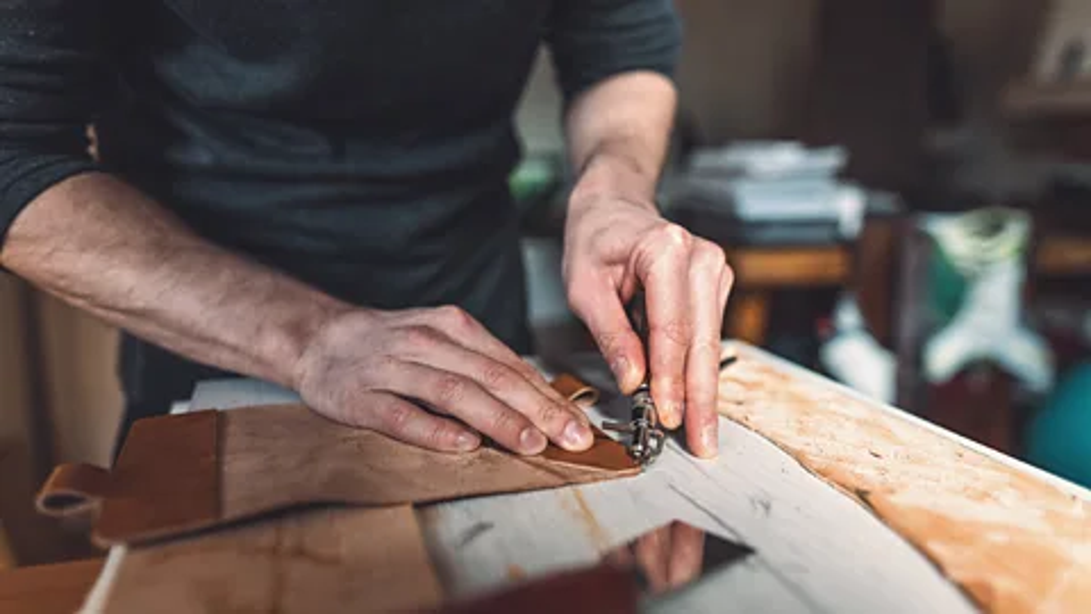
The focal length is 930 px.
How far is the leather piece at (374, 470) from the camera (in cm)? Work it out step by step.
Endpoints: (37, 508), (602, 432)
Actual size ≈ 34.9 cm
Size in the image = √((602 − 37)² + (508 − 432)²) = 570 px
Depth = focal length × actual size ÷ size in the image = 930 × 34.9 ÷ 570 = 56.9 cm
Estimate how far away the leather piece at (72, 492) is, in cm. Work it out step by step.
Endpoints: (39, 490), (109, 490)
Actual size ≈ 3.8 cm
Size in the image = 109 − 39 = 70 px
Depth = focal length × actual size ÷ size in the image = 930 × 3.8 ÷ 70 = 50.5 cm
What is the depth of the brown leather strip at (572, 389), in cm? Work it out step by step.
Endpoints: (553, 378), (595, 402)
Actual size ≈ 3.9 cm
Size in the image = √((595 − 553)² + (402 − 378)²) = 48 px
Depth = focal length × actual size ÷ size in the image = 930 × 3.9 ÷ 48 = 75.6 cm
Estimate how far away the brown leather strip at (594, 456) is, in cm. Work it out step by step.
Endpoints: (545, 450), (641, 468)
Actual size ≈ 6.4 cm
Size in the image = √((641 − 545)² + (468 − 450)²) = 98 px
Depth = focal length × actual size ÷ size in the image = 930 × 6.4 ÷ 98 = 60.7 cm
